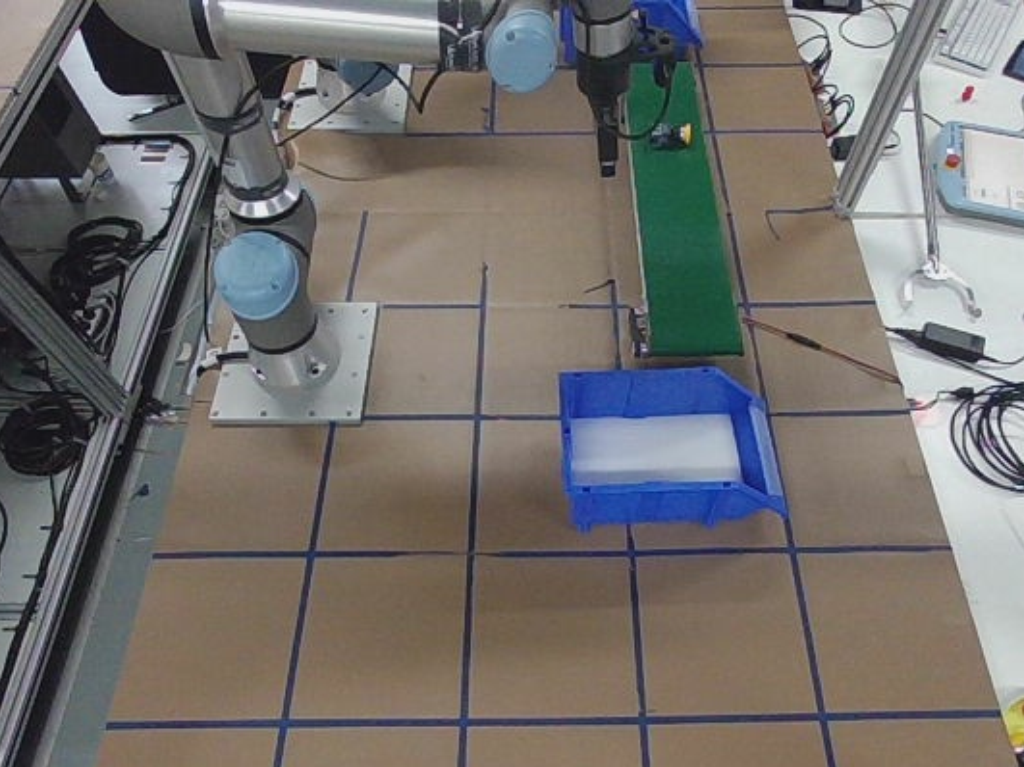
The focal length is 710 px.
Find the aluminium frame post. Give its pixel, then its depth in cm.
(913, 45), 110.9 cm
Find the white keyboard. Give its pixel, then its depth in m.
(974, 41), 1.770 m
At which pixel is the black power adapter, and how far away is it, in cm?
(965, 343), 131.9 cm
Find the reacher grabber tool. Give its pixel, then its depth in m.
(932, 268), 1.420 m
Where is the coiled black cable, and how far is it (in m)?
(1023, 438), 1.237 m
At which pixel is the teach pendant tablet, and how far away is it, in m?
(996, 174), 1.526 m
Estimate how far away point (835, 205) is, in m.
1.386
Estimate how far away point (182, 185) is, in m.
2.433
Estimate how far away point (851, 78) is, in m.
1.757
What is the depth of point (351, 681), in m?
0.975
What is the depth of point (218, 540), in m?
1.075
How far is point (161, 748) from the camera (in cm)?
93.1
